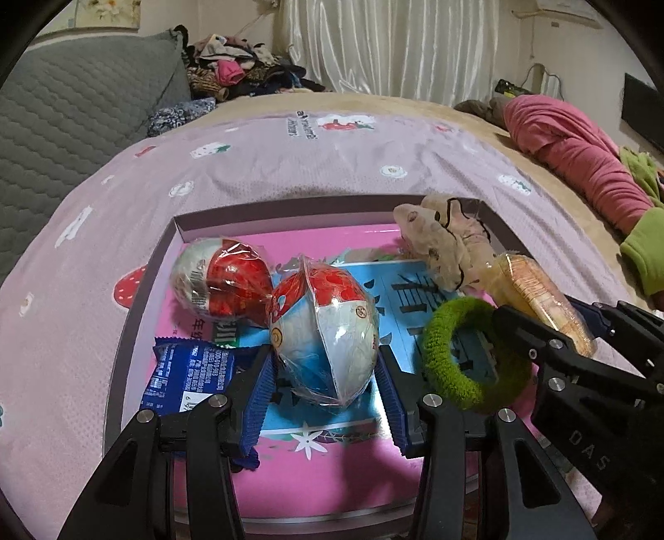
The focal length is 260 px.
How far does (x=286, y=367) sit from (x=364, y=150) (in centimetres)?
34.7

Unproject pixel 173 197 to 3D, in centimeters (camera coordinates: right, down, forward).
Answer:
(-19.0, -10.7, 26.2)

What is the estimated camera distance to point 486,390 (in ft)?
0.368

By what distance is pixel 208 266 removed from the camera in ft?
0.429

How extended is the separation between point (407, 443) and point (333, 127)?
0.538m

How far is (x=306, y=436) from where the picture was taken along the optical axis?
0.116 meters

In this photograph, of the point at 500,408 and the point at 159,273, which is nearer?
the point at 500,408

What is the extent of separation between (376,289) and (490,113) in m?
1.522

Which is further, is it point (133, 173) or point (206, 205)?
point (133, 173)

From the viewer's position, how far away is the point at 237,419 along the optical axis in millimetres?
68

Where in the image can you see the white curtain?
(394, 45)

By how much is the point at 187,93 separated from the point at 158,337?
149.2 centimetres

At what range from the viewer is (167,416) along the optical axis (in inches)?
2.61

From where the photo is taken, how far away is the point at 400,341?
0.154m

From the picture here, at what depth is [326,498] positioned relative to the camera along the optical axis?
9.4 centimetres

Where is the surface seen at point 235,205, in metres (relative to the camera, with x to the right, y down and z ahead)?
(-0.080, -0.068, 0.204)

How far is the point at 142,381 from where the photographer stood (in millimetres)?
122

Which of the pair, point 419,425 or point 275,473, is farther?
point 275,473

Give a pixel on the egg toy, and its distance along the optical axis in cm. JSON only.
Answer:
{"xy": [327, 332], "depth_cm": 9.7}
